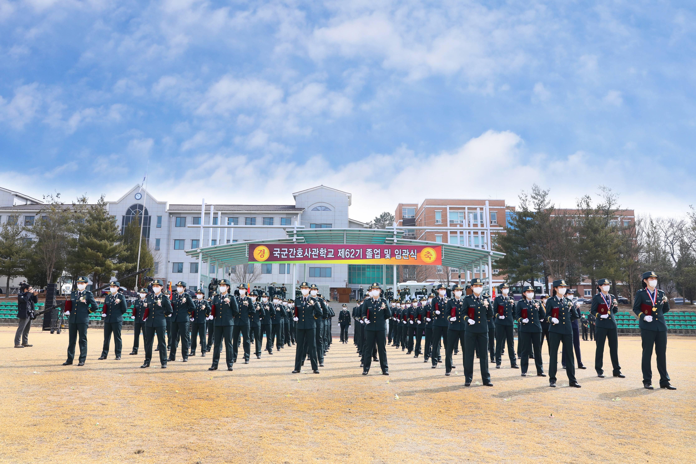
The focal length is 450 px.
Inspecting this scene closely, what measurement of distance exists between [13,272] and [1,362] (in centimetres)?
3835

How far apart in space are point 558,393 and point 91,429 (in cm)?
721

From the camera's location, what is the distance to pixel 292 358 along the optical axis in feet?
46.1

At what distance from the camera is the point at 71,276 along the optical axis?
44.6 metres

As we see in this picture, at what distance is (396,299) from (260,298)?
21.7 ft

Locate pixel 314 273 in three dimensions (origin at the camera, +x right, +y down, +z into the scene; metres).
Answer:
(-3.95, 4.95, 54.16)

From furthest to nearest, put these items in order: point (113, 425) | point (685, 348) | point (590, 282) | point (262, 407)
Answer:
point (590, 282) > point (685, 348) > point (262, 407) > point (113, 425)

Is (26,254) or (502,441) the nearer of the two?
(502,441)

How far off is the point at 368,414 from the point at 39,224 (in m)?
47.5

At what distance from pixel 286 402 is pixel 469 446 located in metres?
3.11

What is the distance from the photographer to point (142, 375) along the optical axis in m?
9.53

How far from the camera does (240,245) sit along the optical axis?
2527 cm

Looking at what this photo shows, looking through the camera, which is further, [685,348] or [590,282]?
[590,282]

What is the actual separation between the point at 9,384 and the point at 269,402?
4897 millimetres

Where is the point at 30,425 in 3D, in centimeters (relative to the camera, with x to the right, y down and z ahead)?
(-380, 232, 545)

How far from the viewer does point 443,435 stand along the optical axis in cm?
529

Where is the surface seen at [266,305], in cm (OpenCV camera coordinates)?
(-280, 252, 1559)

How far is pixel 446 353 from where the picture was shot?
10398mm

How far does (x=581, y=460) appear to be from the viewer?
4.44 m

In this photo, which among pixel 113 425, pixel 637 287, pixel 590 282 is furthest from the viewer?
pixel 590 282

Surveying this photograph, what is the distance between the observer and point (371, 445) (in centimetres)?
486

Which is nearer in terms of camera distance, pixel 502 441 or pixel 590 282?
pixel 502 441

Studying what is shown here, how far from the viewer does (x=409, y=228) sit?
27.3 meters
